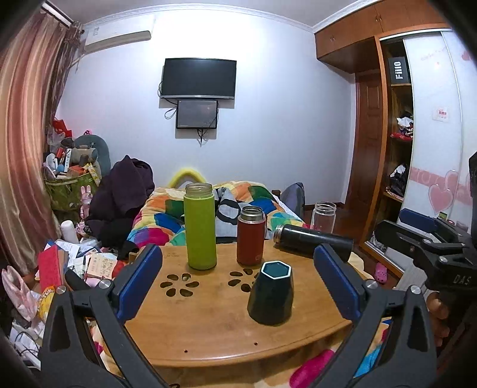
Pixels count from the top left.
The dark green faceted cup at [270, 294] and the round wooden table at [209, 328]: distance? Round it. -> 11cm
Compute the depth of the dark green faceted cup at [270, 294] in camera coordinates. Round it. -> 23cm
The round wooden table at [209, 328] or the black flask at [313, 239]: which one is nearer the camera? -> the round wooden table
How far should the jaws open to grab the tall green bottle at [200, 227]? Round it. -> 6cm
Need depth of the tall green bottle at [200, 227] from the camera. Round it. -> 35cm
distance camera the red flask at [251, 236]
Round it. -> 37cm
